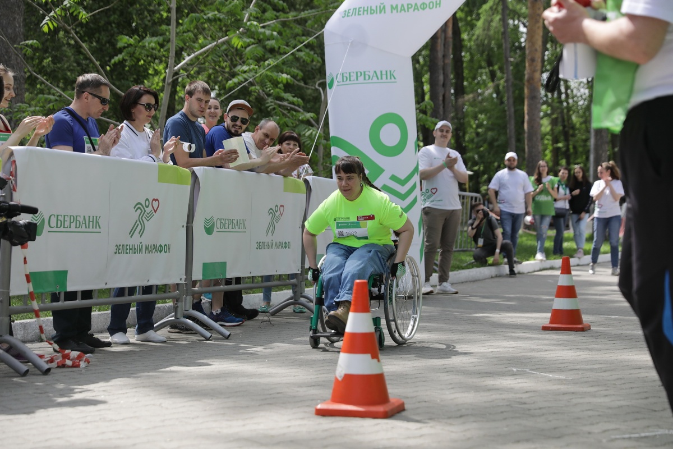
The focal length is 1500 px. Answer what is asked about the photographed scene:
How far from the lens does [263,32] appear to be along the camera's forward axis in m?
24.4

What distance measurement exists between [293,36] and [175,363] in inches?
824

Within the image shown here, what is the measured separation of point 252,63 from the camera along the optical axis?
88.1 feet

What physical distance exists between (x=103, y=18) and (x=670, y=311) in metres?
32.5

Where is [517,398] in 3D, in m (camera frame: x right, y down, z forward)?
(1.03, 1.00, 8.60)

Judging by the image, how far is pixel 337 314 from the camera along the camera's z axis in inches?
458

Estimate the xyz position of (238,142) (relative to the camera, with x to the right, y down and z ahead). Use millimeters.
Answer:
(-966, -801, 14758)

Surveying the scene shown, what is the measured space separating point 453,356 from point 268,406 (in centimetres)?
356

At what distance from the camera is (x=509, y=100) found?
68.1m

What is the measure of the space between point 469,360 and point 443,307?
23.6ft

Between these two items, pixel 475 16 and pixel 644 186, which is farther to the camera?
pixel 475 16

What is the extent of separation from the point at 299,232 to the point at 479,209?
12.2 meters

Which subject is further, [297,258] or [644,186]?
[297,258]

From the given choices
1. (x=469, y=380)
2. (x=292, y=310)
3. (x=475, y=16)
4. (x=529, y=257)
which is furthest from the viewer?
(x=475, y=16)

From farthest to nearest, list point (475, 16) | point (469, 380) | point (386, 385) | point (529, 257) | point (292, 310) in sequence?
point (475, 16) → point (529, 257) → point (292, 310) → point (469, 380) → point (386, 385)

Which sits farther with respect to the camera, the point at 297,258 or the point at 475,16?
the point at 475,16

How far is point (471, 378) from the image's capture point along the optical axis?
387 inches

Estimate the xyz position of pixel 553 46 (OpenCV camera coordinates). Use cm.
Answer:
(1131, -924, 7826)

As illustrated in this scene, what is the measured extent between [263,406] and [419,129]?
52014mm

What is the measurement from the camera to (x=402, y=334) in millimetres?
12799

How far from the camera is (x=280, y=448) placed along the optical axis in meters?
6.66

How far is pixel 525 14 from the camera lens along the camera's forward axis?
230 feet

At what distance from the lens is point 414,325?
1316 centimetres
